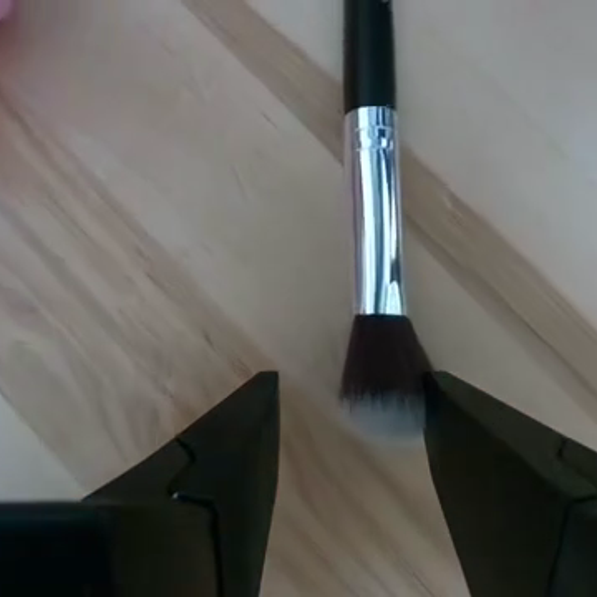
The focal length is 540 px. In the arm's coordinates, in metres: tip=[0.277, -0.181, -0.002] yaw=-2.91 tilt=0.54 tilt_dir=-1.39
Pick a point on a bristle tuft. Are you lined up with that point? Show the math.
Bristle tuft: pixel (377, 385)
Spot straight below the gripper: (356, 398)
Gap right in the picture ≈ 0.004 m
Gap up in the picture ≈ 0.003 m
Picture right, in the arm's axes = (cos(yaw), sin(yaw)) = (cos(-2.91), sin(-2.91)) = (-0.973, -0.230)
Picture up, in the arm's axes = (-sin(yaw), cos(yaw)) = (0.230, -0.973)
Move = gap right · picture right + gap up · picture up = 0.004 · (-0.973, -0.230) + 0.003 · (0.230, -0.973) = (-0.003, -0.004) m
Goal = tip + move = (0.277, -0.181) + (-0.003, -0.004) = (0.274, -0.185) m
Distance to move = √((-0.003)² + (-0.004)²) = 0.005 m
Lined up (within 0.02 m)? 0.005 < 0.02, so yes
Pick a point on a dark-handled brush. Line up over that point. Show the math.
Dark-handled brush: pixel (375, 183)
Spot straight below the gripper: (356, 398)
Gap right in the picture ≈ 0.004 m
Gap up in the picture ≈ 0.047 m
Picture right, in the arm's axes = (cos(yaw), sin(yaw)) = (cos(-2.91), sin(-2.91)) = (-0.973, -0.230)
Picture up, in the arm's axes = (-sin(yaw), cos(yaw)) = (0.230, -0.973)
Move = gap right · picture right + gap up · picture up = 0.004 · (-0.973, -0.230) + 0.047 · (0.230, -0.973) = (0.007, -0.047) m
Goal = tip + move = (0.277, -0.181) + (0.007, -0.047) = (0.284, -0.228) m
Distance to move = √(0.007² + (-0.047)²) = 0.048 m
Lined up before the move (within 0.02 m)? 0.048 ≥ 0.02, so no
